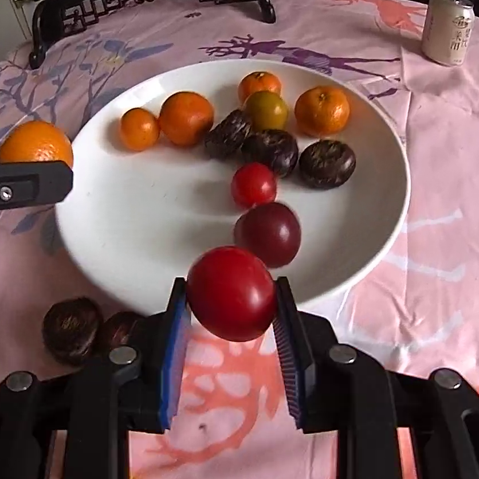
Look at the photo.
If the camera turned away from the plate @ (x=138, y=216) by mistake, from which edge of the view would the plate @ (x=138, y=216) leave, right or left?
Left
As a diptych made by cutting this image in two, which panel omits the part of the plate @ (x=138, y=216), right or left?
Right
